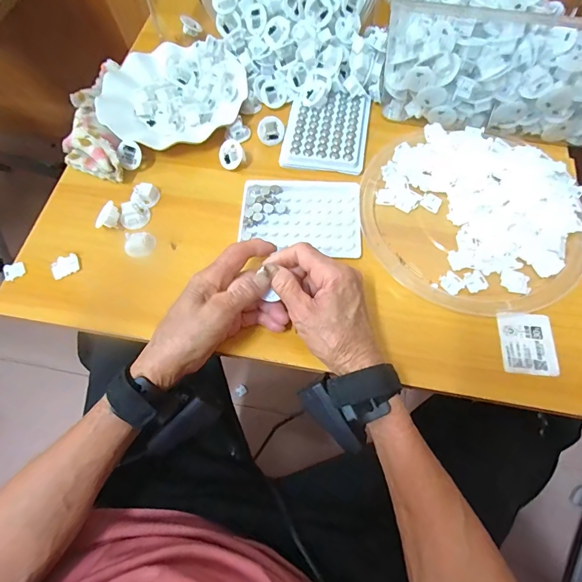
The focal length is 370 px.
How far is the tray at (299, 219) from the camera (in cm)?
41.6
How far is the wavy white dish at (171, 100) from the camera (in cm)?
47.5
